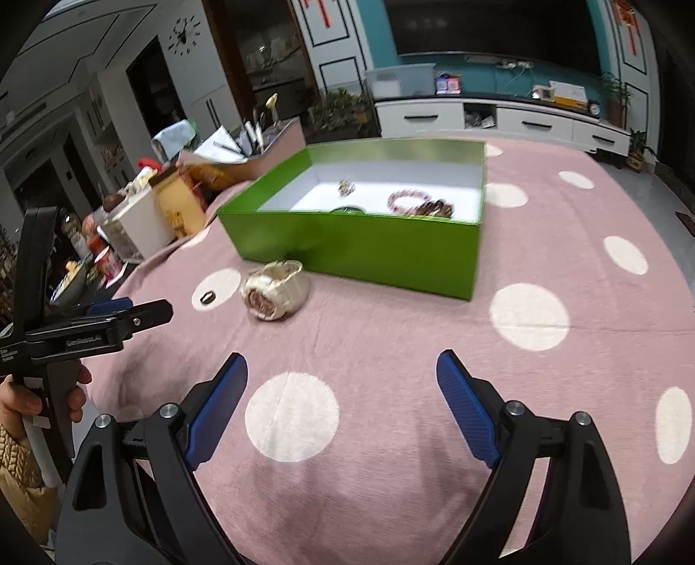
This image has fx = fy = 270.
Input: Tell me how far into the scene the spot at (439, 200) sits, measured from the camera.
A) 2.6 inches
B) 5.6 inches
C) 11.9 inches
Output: C
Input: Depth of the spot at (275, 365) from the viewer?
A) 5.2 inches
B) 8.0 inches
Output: B
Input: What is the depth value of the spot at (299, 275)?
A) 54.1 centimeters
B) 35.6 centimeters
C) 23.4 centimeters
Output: C
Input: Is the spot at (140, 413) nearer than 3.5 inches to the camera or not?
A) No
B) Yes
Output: A
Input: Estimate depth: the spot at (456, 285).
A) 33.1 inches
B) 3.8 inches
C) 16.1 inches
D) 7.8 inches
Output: D
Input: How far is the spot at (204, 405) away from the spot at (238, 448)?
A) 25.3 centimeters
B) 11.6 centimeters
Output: B
